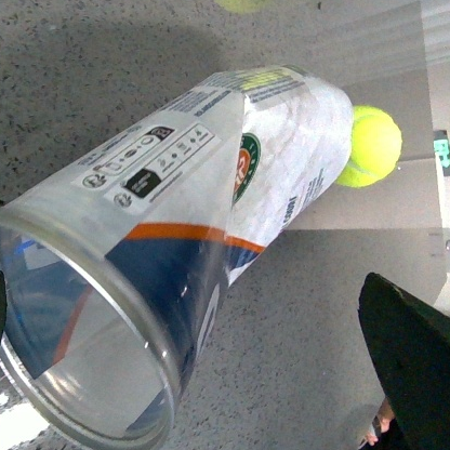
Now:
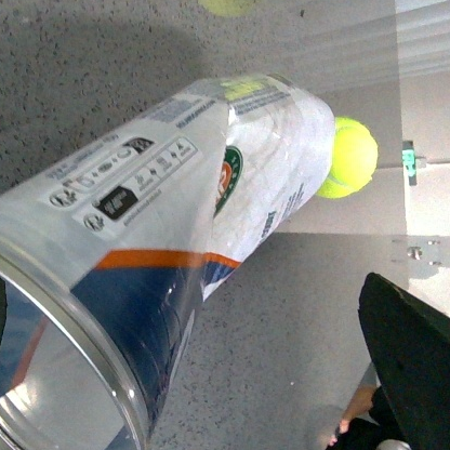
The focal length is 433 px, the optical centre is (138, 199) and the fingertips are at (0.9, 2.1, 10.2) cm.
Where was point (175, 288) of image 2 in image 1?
[199, 258]
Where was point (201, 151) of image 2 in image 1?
[218, 137]
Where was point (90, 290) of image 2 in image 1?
[122, 256]
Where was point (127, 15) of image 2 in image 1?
[145, 18]
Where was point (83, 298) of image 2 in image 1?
[116, 262]
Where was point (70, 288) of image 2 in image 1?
[105, 254]
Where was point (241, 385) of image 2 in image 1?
[272, 373]
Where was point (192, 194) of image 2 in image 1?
[211, 175]
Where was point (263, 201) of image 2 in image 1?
[283, 187]
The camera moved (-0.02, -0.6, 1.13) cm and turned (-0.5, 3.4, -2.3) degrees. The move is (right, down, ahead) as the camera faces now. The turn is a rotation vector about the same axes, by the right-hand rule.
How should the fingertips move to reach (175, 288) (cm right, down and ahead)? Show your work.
Match in image 1: (199, 258)
Lens distortion: small
Without the rotation = (199, 258) rotated by (0.5, -3.4, 2.3) degrees = (171, 256)
Parallax in y = 256 - 288 = -32 px
Pixels from centre = 256 - 199 = 57 px
Depth = (focal length * move down - pixels from centre * move ahead) / parallax = (433 * (-0.6) - 57 * 1.13) / (-32) = (-259.8 - 64.41) / (-32) = -324.21 / (-32) = 10.1 cm
Right of the camera = (x - centre x) * depth / focal length = (175 - 138) * 10.1 / 433 = 0.9 cm
Down from the camera = (y - centre y) * depth / focal length = (288 - 199) * 10.1 / 433 = 2.1 cm
Offset = (right, down, depth) - fingertips = (0.9, 2.1, 10.1) - (0.9, 2.1, 10.2) = (0.0, 0.0, -0.1) cm
Between the fingers? yes
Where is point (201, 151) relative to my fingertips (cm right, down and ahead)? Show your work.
Match in image 1: (218, 137)
Lens distortion: small, but the parallax is too slight for a reliable depth
Estimated depth ~ 13.9 cm
Right of the camera = (x - centre x) * depth / focal length = (201 - 138) * 13.9 / 433 = 2.0 cm
Down from the camera = (y - centre y) * depth / focal length = (151 - 199) * 13.9 / 433 = -1.5 cm
Offset = (right, down, depth) - fingertips = (2.0, -1.5, 13.9) - (0.9, 2.1, 10.2) = (1.1, -3.6, 3.7) cm
Between the fingers? no
